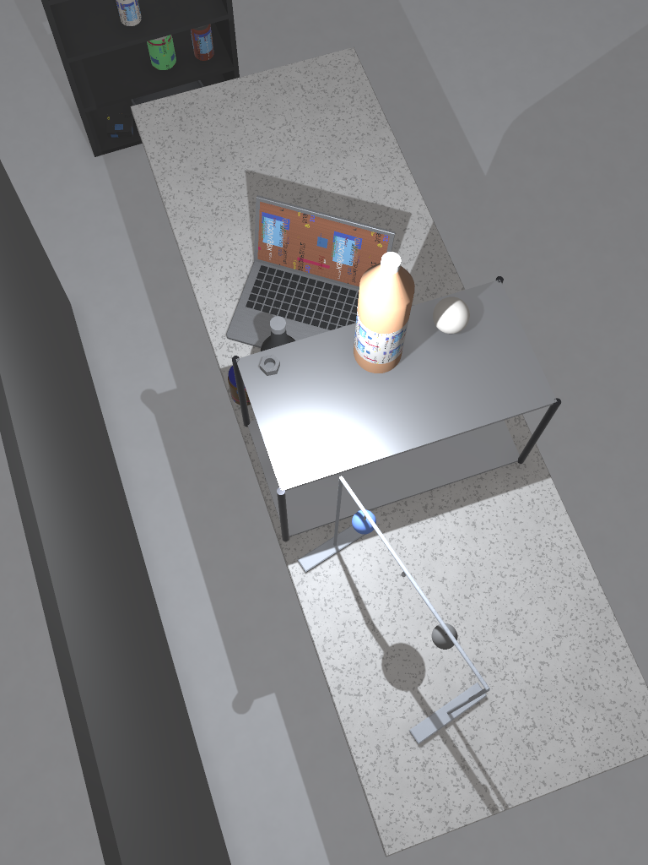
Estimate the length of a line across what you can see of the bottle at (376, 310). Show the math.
Real size: about 8.4 cm
Endpoints: (358, 307), (408, 317)
Size in the image = sqrt((408 - 358)^2 + (317 - 307)^2) = 51 px
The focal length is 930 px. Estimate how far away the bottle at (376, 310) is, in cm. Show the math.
Depth = focal length * real size / size in the image = 930 * 8.4 / 51 = 153.2 cm
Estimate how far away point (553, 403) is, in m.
1.670
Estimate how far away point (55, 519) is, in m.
1.471
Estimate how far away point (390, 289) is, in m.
1.442
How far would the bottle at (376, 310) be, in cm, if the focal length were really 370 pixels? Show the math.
Depth = focal length * real size / size in the image = 370 * 8.4 / 51 = 60.9 cm
